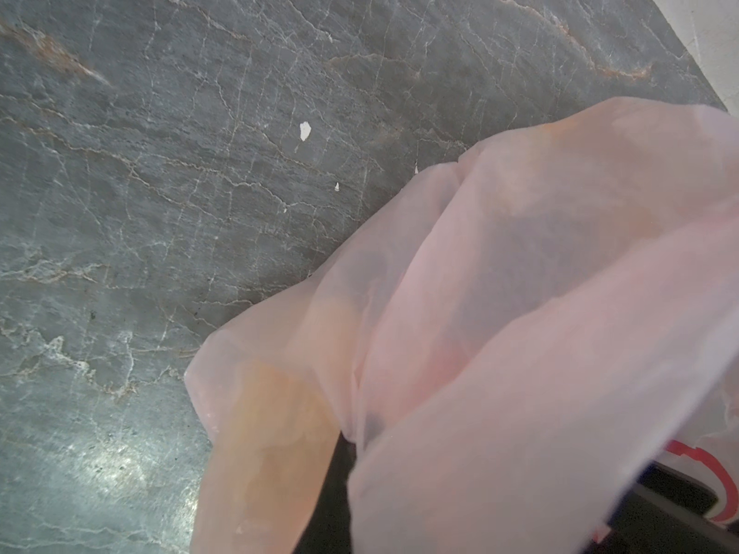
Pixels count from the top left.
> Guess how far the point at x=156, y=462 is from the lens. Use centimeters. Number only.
14.3
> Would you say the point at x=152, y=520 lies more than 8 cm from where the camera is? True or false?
True
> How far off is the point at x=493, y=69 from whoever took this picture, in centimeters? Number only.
21.8
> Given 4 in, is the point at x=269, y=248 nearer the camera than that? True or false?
False
